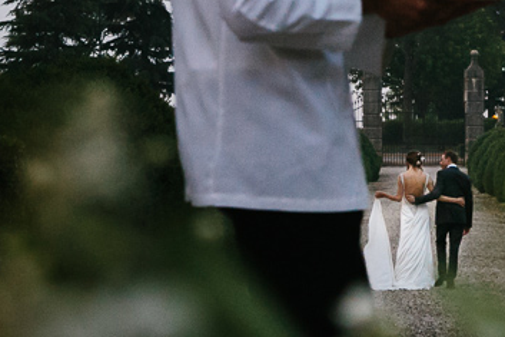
[INFO] camera-to-dark trousers near (x=302, y=263) distance: 3.1 meters.
